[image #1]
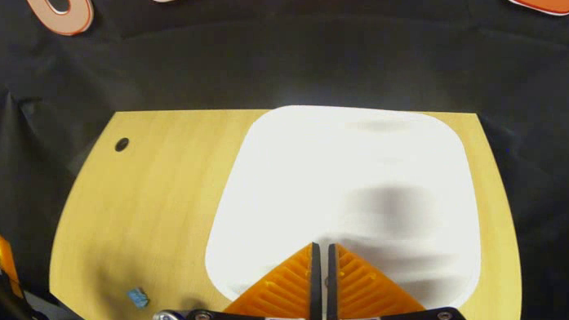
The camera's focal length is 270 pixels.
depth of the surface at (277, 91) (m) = 0.516
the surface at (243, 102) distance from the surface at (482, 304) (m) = 0.670
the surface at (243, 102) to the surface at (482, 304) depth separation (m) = 0.303
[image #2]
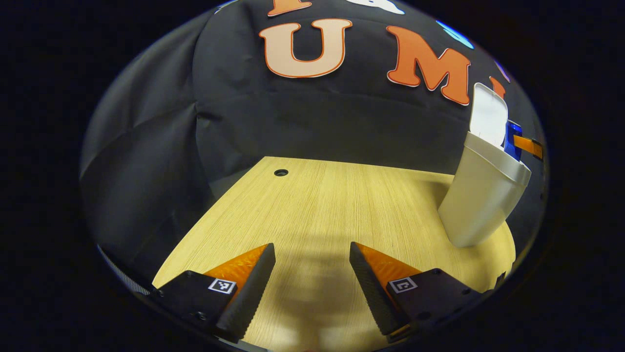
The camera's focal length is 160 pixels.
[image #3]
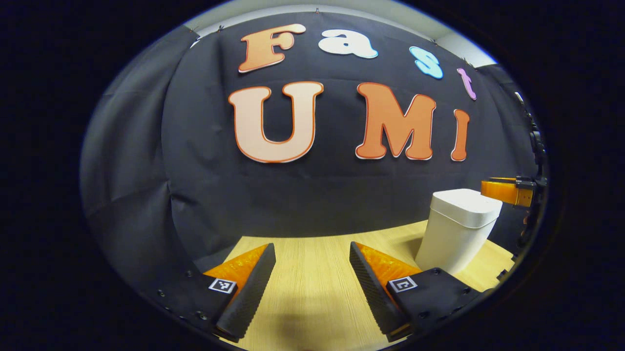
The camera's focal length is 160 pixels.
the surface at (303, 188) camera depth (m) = 0.502
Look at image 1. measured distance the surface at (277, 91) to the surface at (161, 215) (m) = 0.382
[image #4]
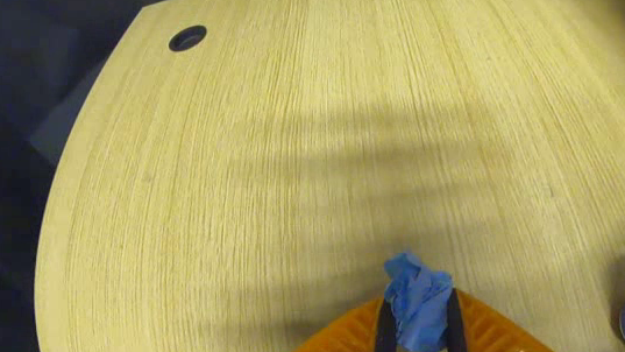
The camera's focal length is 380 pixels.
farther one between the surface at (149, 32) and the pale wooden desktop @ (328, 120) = surface at (149, 32)
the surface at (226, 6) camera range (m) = 0.430
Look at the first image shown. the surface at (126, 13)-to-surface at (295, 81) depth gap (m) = 0.159
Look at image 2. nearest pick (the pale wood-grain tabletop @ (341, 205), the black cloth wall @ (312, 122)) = pale wood-grain tabletop
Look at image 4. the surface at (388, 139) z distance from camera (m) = 0.289
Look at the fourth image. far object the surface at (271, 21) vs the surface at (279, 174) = surface at (271, 21)
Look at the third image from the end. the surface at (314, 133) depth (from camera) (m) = 0.547
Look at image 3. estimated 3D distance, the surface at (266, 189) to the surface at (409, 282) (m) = 0.491
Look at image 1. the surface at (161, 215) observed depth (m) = 0.502
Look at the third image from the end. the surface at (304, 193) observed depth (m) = 0.453
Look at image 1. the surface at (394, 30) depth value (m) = 0.301
